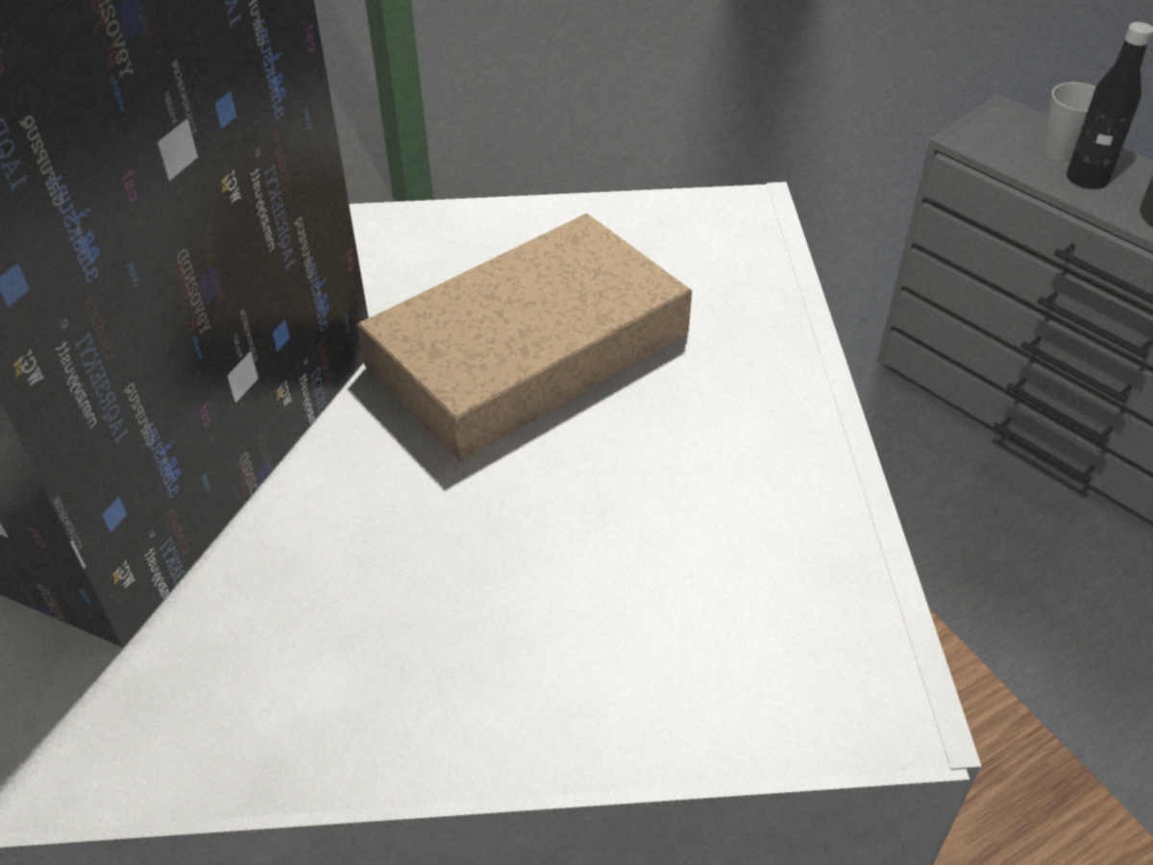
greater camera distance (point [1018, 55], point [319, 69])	point [1018, 55]
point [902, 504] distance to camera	1894 mm
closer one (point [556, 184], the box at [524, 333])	the box at [524, 333]
